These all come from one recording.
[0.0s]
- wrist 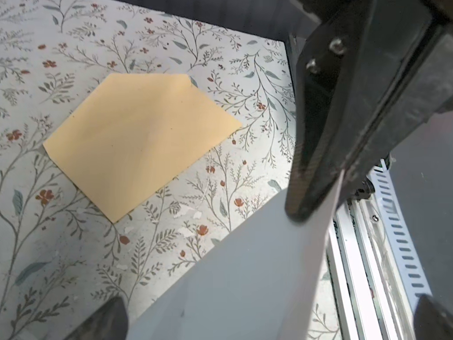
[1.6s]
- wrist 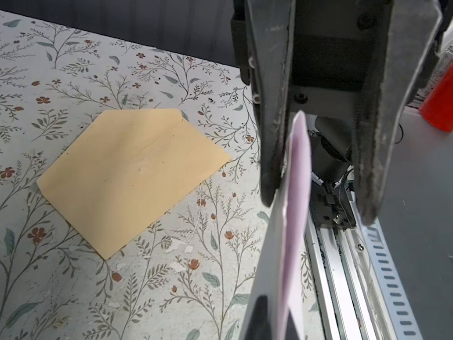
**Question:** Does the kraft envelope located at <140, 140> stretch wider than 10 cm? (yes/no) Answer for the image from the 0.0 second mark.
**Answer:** Yes.

